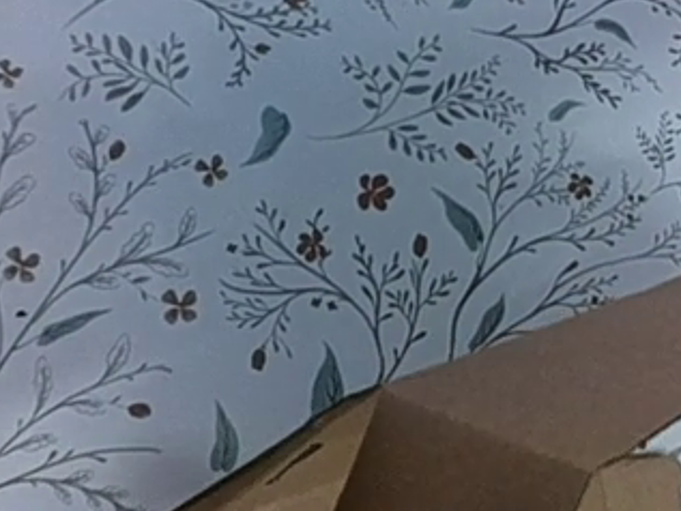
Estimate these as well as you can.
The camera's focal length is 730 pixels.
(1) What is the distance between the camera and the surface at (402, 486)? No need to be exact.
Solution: 12 cm
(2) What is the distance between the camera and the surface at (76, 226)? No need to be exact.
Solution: 27 cm
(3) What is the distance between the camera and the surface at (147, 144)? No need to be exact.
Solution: 28 cm
